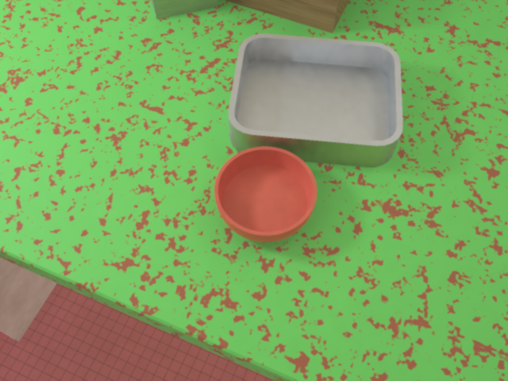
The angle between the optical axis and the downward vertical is 30°.
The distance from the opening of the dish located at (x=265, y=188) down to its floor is 2.0 centimeters.
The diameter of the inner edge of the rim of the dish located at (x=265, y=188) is 7.9 centimeters.
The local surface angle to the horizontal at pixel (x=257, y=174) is 0°.
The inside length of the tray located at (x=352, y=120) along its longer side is 14.3 centimeters.
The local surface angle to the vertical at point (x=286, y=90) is 90°.
